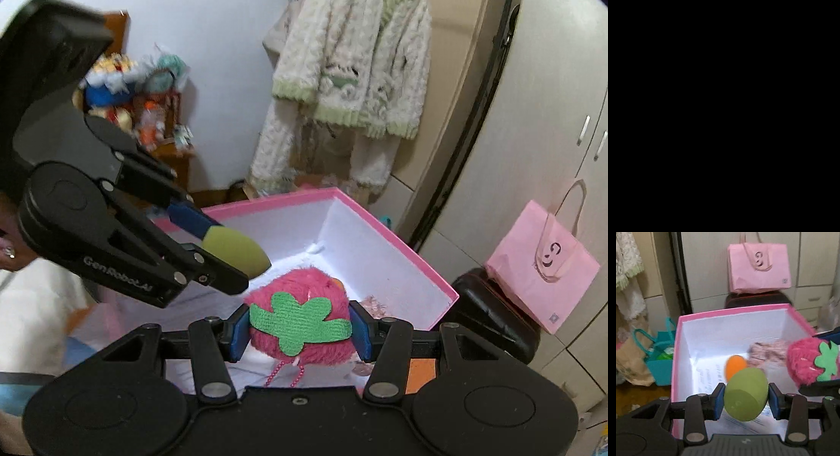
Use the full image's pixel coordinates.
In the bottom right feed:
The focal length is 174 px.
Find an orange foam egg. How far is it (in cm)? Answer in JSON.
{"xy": [734, 365], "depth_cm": 29.6}
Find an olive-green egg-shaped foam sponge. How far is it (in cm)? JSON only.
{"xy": [746, 393], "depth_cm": 12.5}
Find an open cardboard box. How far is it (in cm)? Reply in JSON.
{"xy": [733, 333], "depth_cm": 32.6}
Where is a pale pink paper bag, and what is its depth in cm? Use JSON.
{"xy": [759, 268], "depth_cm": 82.0}
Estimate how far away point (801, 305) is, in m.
1.202
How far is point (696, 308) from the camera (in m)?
0.990
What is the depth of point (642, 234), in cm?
69.8
